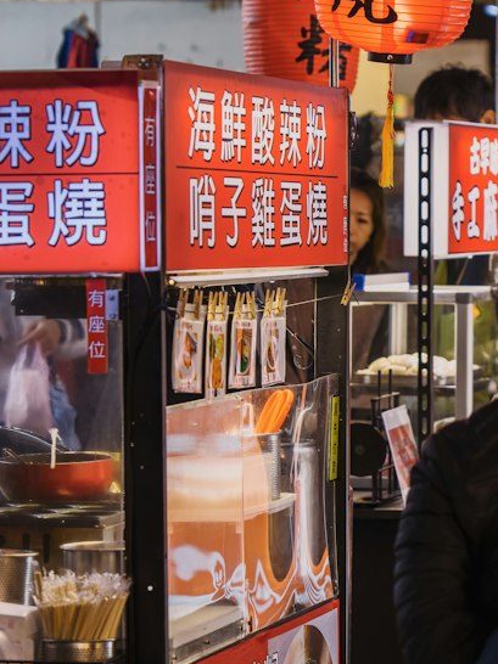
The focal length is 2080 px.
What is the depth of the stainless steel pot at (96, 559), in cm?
455.5
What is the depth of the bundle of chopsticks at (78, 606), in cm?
433.6
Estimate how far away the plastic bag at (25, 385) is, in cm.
597.7
